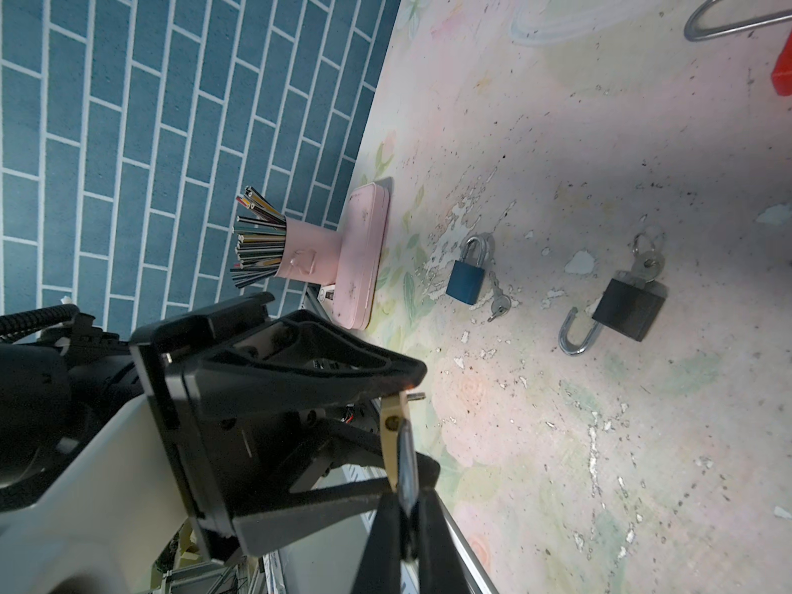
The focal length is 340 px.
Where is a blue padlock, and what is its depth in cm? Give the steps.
Pixel: (465, 280)
Opposite edges: (459, 300), (479, 236)
Apparent span = √((479 - 459)² + (300 - 236)²) = 67 px
Physical span ≈ 6.3 cm
Depth = focal length · physical span / apparent span = 340 · 6.3 / 67 = 32.0 cm
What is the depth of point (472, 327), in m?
0.336
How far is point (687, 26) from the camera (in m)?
0.215
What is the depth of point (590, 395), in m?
0.238
